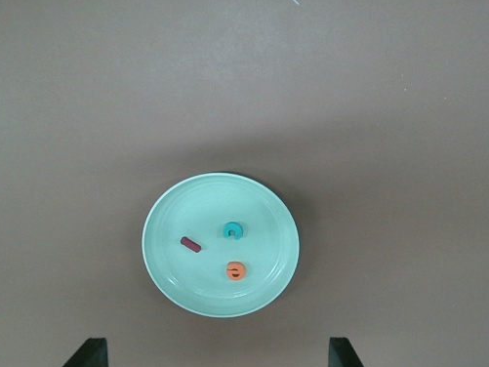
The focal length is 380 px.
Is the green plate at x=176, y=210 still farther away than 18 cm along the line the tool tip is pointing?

Yes

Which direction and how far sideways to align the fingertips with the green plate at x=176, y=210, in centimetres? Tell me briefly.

7.5 cm to the left or so.

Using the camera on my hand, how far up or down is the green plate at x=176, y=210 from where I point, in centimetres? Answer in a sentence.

Shift 2.5 cm up to line up.

